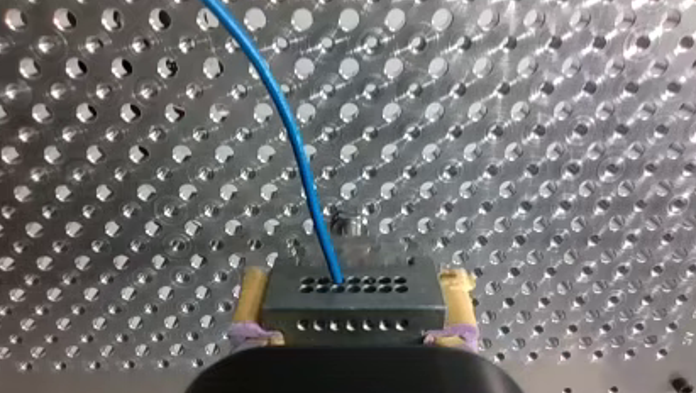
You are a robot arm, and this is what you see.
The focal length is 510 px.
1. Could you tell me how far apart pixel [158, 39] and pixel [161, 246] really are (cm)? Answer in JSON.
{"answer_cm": 10.6}
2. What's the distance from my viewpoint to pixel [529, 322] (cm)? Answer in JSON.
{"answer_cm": 30.0}
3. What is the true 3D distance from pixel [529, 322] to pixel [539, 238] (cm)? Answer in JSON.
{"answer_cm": 5.7}
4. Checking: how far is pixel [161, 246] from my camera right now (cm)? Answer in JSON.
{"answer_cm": 27.4}
